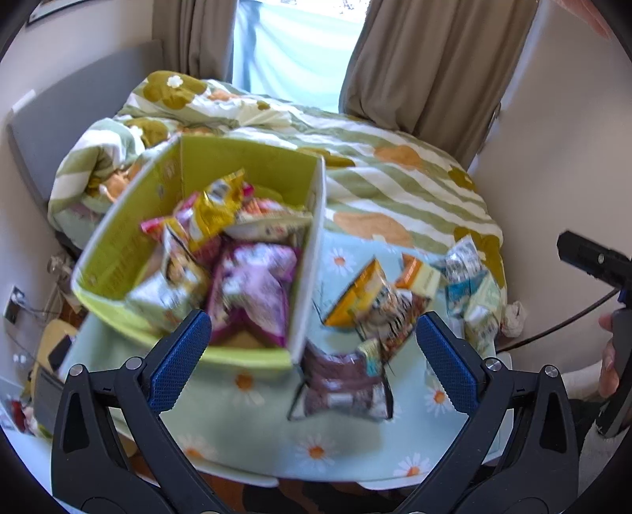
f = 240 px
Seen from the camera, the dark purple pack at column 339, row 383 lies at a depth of 21.7 centimetres.
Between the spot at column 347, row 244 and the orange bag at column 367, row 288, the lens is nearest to the orange bag at column 367, row 288.
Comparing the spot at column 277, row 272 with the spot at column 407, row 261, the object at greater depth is the spot at column 407, row 261.
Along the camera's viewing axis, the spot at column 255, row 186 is 40.6 centimetres out.
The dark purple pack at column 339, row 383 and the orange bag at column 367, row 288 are 12.9 centimetres apart.
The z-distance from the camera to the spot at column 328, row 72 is 119.8 centimetres.
